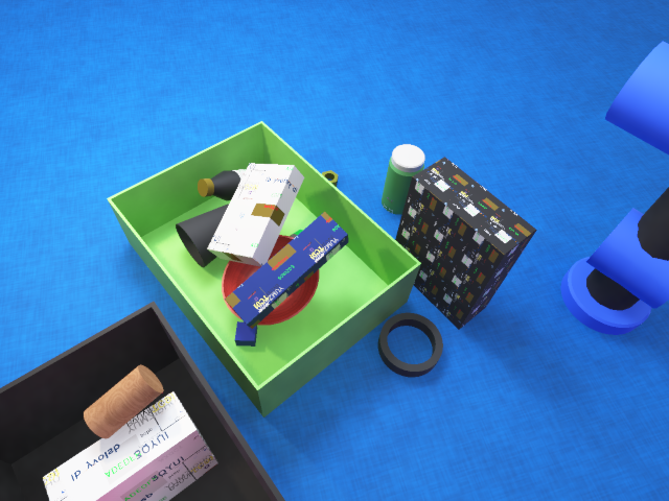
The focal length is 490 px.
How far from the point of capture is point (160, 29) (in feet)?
4.057

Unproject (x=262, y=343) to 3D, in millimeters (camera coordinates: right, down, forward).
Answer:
(-113, 147, 764)

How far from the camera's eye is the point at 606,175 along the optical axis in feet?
3.358

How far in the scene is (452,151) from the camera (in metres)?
1.040

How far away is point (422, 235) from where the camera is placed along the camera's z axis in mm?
742

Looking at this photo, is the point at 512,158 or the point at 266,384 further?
the point at 512,158

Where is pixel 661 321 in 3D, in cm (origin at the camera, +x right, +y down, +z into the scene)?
(55.8, 12.2, 82.9)

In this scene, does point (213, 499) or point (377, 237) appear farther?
point (377, 237)

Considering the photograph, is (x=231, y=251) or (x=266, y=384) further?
(x=231, y=251)

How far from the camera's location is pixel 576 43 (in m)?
1.305

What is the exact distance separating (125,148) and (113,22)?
47.4 cm

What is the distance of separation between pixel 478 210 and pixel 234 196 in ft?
1.243

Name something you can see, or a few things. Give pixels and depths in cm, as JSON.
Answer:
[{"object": "cylinder", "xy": [122, 402], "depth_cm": 55.8}, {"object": "block", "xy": [246, 335], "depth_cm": 74.8}, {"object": "box", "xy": [287, 270], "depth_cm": 69.2}, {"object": "jar", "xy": [400, 176], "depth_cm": 84.3}]

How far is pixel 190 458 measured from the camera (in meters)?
0.601

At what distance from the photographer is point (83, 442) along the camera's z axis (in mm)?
668

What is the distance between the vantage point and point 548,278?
86.8 cm

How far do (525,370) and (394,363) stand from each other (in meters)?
0.213

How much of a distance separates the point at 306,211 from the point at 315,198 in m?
0.051
